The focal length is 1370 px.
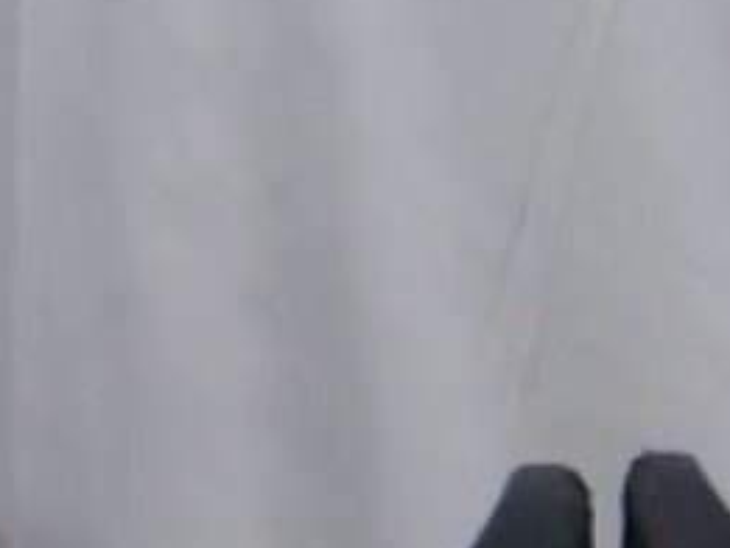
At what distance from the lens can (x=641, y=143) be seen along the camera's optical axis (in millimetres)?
739

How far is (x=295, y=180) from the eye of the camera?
0.845 m

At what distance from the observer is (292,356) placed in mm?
852

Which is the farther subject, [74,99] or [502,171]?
[74,99]

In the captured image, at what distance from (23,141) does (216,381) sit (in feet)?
0.686

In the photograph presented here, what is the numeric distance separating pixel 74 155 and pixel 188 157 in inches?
3.42

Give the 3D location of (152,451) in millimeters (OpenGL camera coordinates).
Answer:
(-133, -113, -909)

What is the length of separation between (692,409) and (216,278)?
31.2 centimetres

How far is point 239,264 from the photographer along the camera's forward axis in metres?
0.868

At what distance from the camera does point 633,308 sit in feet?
2.446

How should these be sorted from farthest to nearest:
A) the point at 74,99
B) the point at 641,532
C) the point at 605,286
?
the point at 74,99 → the point at 605,286 → the point at 641,532

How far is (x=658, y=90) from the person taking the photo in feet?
2.406

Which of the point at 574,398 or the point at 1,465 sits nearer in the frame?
the point at 574,398

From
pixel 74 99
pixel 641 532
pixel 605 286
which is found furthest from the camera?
pixel 74 99

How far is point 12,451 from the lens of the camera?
3.133ft

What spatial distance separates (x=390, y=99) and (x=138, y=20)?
18.5cm

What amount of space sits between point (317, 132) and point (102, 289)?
0.188m

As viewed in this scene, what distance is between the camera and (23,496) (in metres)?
0.953

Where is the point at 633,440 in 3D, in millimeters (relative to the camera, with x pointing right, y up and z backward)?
(147, -92, -750)

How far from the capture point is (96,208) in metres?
0.915

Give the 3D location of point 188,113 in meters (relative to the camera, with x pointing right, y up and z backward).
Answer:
(-0.108, 0.100, -0.879)

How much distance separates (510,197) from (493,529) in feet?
2.256

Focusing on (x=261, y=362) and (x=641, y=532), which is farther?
(x=261, y=362)
